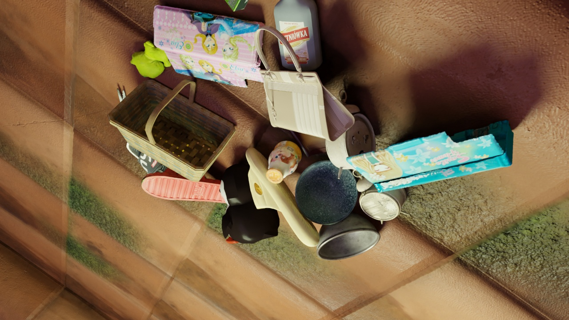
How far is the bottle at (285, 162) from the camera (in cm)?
85.3
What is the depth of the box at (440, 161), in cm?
67.0
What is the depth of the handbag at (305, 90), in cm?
69.9
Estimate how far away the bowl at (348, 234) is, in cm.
91.7
